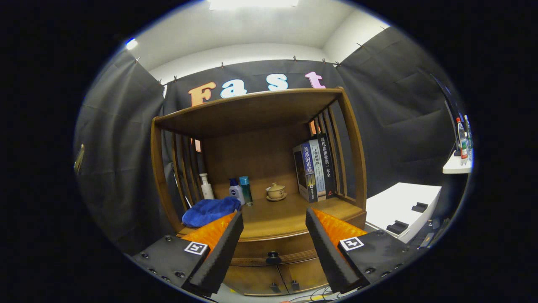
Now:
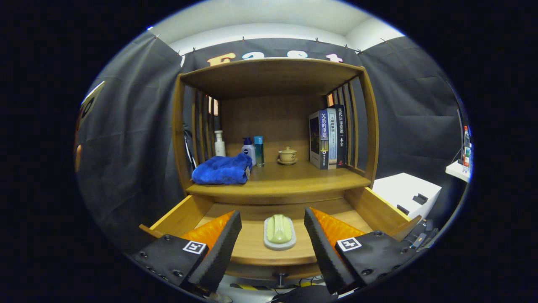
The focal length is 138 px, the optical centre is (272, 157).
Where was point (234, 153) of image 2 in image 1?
[222, 194]
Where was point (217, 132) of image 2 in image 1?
[201, 175]
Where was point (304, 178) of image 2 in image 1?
[293, 216]
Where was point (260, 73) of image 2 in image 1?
[237, 111]
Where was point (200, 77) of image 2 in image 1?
[176, 121]
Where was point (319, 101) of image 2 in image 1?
[302, 130]
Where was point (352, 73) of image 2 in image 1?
[330, 98]
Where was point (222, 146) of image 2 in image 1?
[208, 188]
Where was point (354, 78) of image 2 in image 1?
[334, 101]
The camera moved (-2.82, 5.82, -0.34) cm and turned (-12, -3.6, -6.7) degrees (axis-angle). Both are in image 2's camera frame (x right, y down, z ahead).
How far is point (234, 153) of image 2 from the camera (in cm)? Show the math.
Same point in image 1: (222, 194)
Lens distortion: too large to triangulate
Depth by eye ≈ 69.8 cm
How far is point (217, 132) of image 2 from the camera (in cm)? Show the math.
Same point in image 1: (201, 175)
Lens distortion: too large to triangulate
Depth by eye ≈ 55.8 cm
